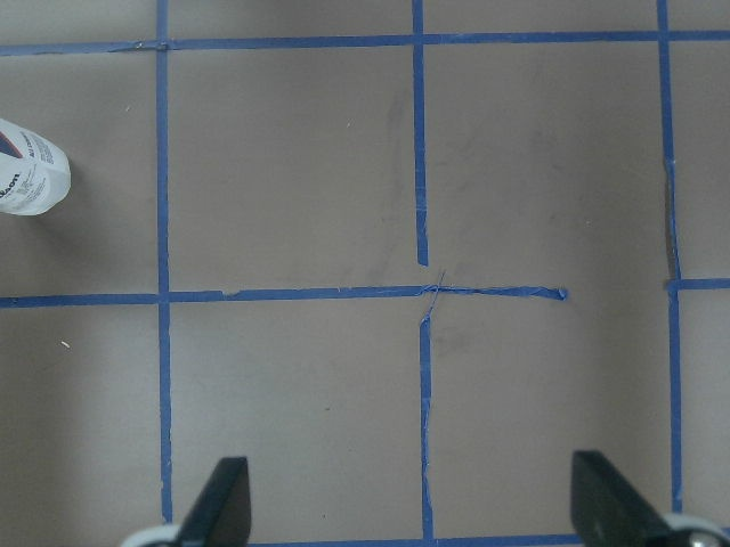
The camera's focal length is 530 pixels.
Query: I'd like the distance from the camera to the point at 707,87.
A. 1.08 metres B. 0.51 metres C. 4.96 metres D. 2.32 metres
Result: B
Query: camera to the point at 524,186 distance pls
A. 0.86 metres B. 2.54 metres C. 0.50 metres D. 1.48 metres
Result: C
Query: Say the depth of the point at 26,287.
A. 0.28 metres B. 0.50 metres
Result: B
